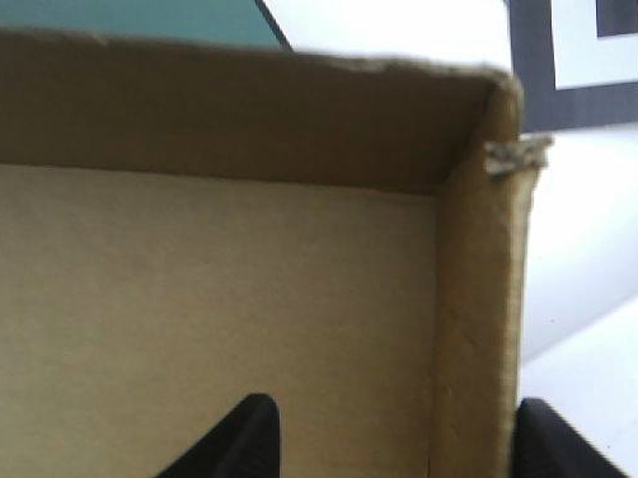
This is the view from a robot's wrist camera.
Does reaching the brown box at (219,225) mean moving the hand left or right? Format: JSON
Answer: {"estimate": "left"}
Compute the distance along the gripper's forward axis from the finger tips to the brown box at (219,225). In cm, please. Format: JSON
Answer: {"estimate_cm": 9.4}
